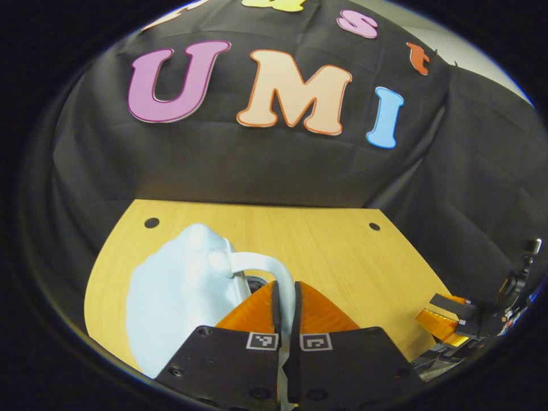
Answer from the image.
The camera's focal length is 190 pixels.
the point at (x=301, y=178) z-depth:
63.2 cm
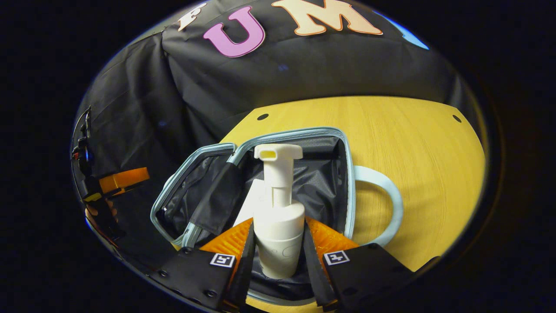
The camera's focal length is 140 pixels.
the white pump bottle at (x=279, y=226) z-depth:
9.1 cm
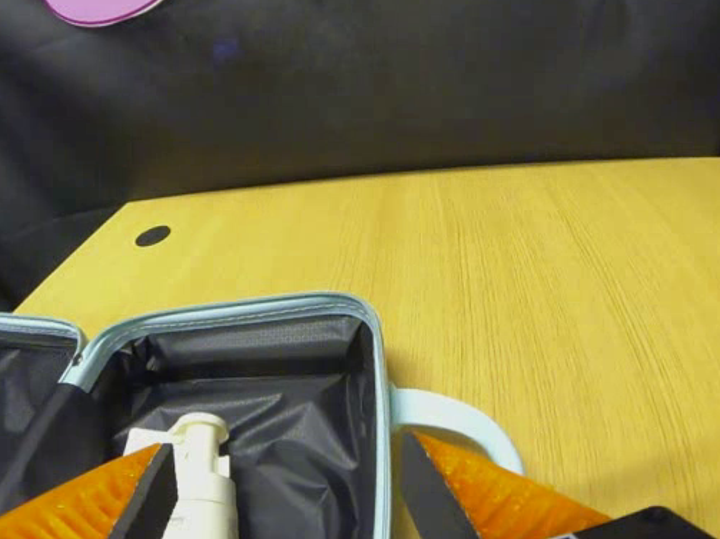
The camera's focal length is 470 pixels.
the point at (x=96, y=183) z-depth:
67.3 cm
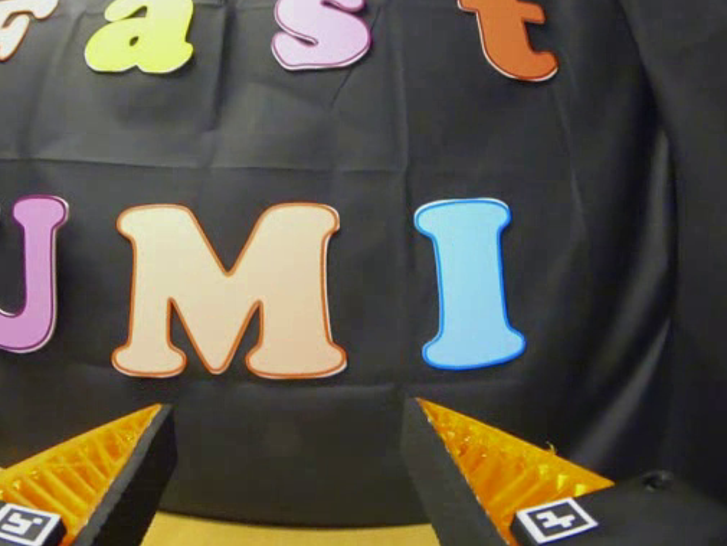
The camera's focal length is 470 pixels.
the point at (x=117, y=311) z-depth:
66.2 cm
